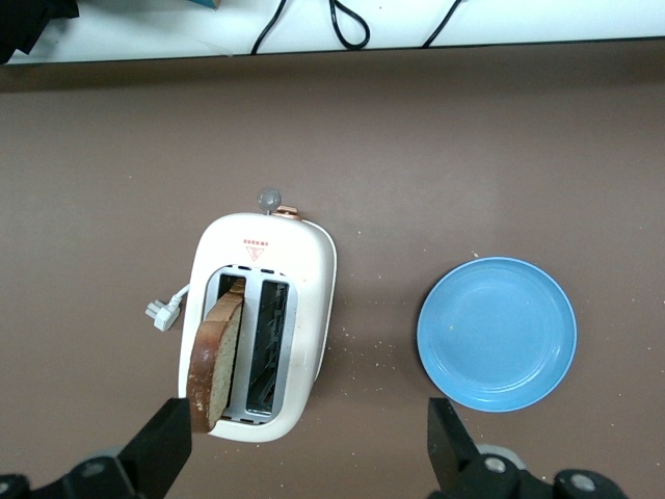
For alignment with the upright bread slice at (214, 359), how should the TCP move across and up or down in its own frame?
left by 8.3 centimeters and down by 3.1 centimeters

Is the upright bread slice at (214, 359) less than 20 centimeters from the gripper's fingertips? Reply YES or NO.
YES

